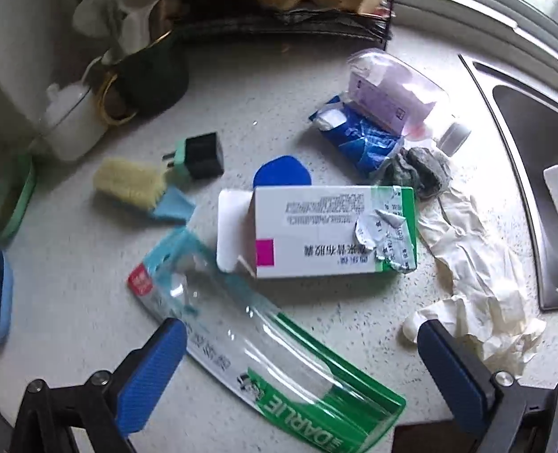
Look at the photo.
The range offset of the surface at (x=441, y=78) beyond the surface at (x=108, y=121) is 4 cm.
Of the surface at (x=251, y=194) and the surface at (x=296, y=10), the one farther from the camera is the surface at (x=296, y=10).
Relative to the camera, the surface at (x=156, y=43) sits at a depth of 19 cm.
Relative to the camera, the surface at (x=97, y=185) sits at a depth of 20 cm.
